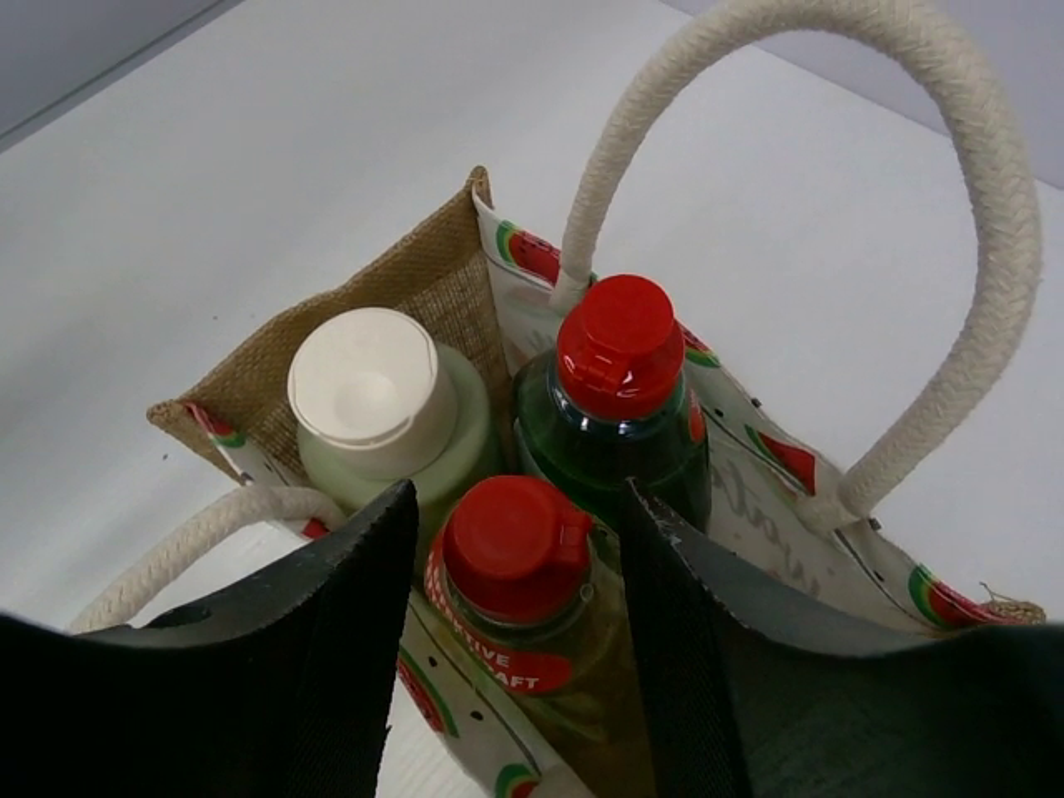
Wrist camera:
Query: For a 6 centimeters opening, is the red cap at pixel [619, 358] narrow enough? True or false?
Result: true
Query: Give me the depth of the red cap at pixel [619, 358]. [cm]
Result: 14.1
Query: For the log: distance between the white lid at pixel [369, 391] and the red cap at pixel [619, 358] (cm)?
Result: 8.7
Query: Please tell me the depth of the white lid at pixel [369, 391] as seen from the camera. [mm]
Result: 195
